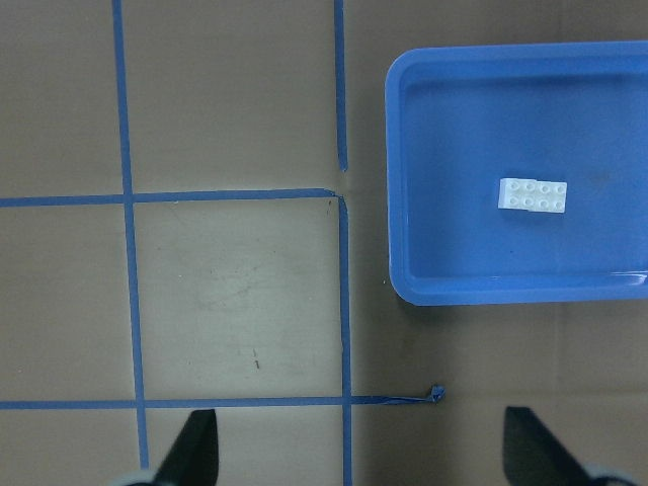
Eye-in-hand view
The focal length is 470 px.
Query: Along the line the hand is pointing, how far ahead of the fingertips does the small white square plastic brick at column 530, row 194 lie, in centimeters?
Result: approximately 34.9 cm
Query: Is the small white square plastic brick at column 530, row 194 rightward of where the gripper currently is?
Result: yes
